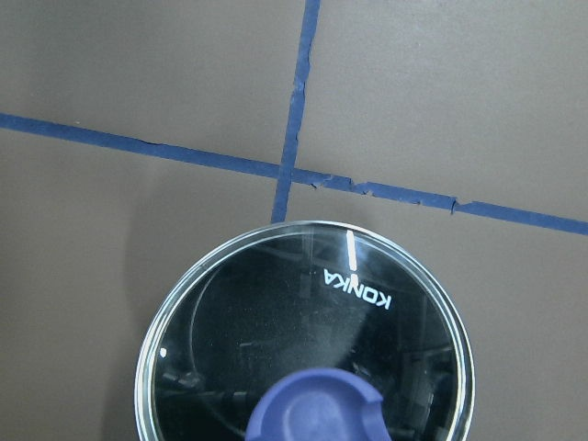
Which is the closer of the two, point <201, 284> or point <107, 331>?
point <201, 284>
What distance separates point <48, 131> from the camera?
292 millimetres
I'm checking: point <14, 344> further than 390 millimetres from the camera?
no
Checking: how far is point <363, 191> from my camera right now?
310 millimetres
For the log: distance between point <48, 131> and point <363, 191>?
223 millimetres
